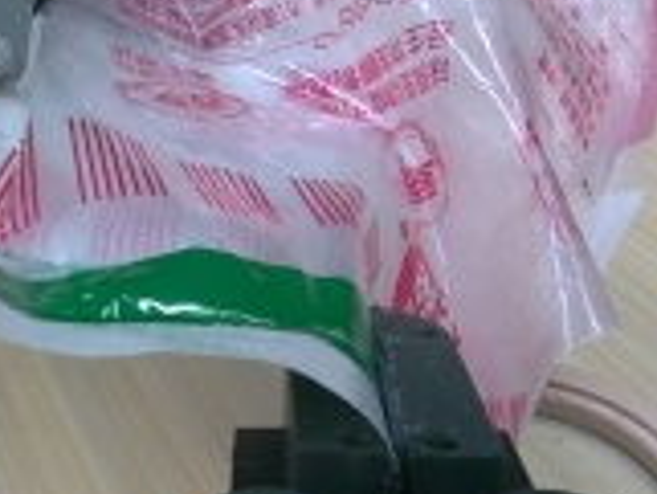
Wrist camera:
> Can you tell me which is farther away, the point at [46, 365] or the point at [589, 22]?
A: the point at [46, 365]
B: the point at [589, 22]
A
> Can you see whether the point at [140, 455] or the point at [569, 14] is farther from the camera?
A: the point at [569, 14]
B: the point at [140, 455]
B
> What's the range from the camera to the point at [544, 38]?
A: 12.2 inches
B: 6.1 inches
B
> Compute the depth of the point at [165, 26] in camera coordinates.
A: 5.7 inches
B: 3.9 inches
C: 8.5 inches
A
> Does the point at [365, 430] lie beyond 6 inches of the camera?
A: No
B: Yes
A
